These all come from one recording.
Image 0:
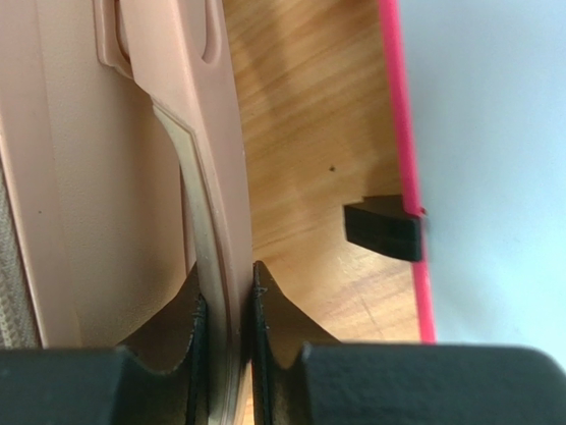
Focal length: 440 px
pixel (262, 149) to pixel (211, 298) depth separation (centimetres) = 7
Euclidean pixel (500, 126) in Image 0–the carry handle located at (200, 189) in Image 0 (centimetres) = 8
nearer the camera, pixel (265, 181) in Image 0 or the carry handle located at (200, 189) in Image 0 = carry handle located at (200, 189) in Image 0
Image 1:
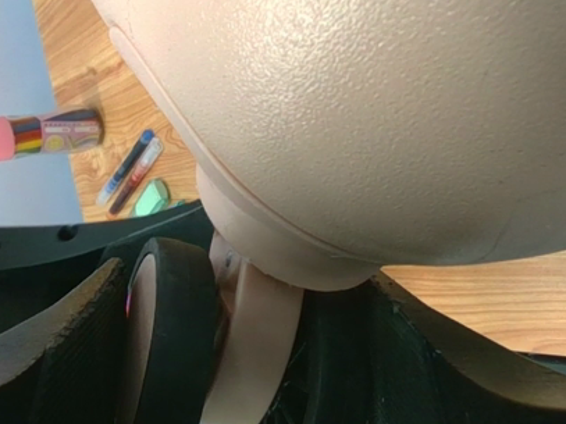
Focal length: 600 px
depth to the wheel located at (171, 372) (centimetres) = 11
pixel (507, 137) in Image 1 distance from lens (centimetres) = 7
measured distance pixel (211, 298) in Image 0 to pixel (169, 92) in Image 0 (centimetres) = 5
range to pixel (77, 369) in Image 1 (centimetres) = 10
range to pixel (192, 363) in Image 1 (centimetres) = 11
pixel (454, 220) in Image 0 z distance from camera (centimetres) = 13
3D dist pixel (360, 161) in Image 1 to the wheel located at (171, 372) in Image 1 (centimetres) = 6
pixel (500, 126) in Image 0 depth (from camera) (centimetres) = 11
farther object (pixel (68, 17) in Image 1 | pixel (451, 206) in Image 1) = pixel (68, 17) in Image 1
